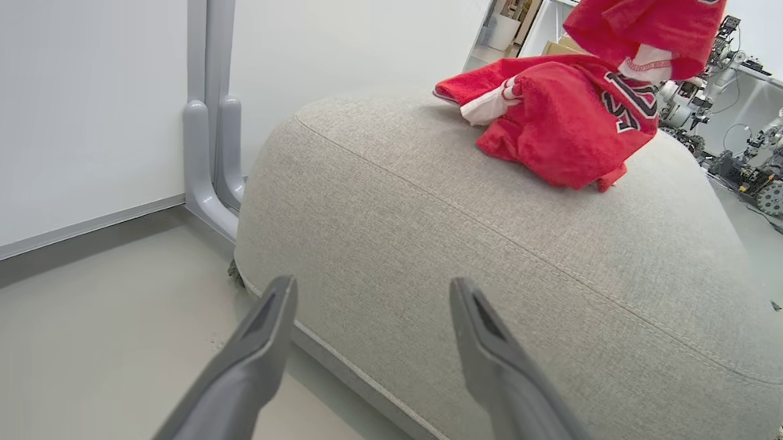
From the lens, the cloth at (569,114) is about 12.4 inches away.
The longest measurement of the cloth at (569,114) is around 7.0 inches.
